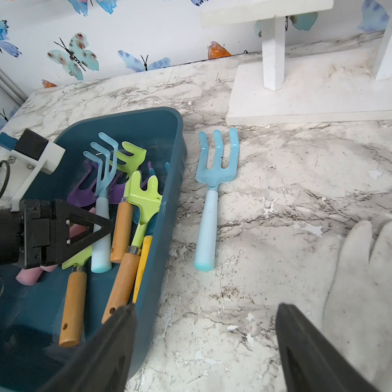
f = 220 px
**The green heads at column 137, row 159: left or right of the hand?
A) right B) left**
B)

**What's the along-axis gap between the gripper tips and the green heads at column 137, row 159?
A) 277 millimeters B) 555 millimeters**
A)

